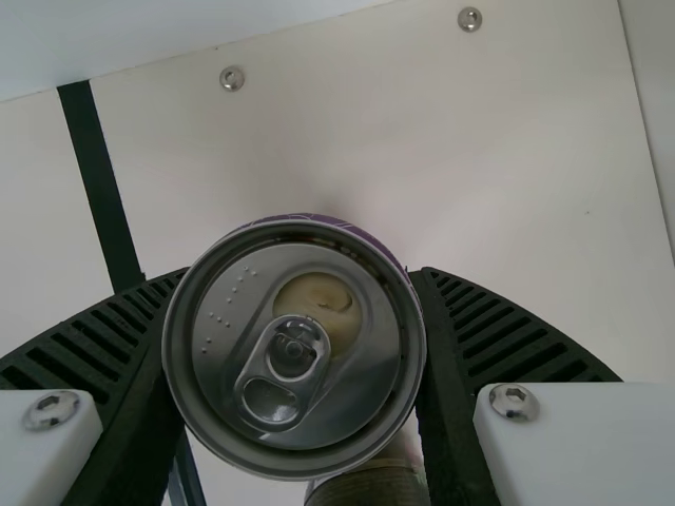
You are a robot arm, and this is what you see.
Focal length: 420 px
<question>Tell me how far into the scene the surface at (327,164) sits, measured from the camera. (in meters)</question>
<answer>0.23</answer>
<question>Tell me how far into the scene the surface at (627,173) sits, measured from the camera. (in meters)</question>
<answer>0.23</answer>
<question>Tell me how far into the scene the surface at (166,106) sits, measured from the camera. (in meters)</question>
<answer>0.23</answer>
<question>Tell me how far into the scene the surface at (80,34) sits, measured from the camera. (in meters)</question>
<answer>0.19</answer>
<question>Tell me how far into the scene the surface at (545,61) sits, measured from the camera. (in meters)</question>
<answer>0.23</answer>
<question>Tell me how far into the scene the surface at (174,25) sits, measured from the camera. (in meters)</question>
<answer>0.20</answer>
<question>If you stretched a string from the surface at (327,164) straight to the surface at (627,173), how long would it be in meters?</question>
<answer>0.17</answer>
